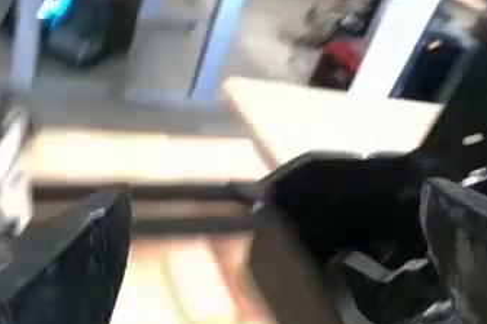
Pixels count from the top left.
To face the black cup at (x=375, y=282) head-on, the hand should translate five centimetres to the right and seven centimetres down.
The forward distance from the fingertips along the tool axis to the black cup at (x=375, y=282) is six centimetres.
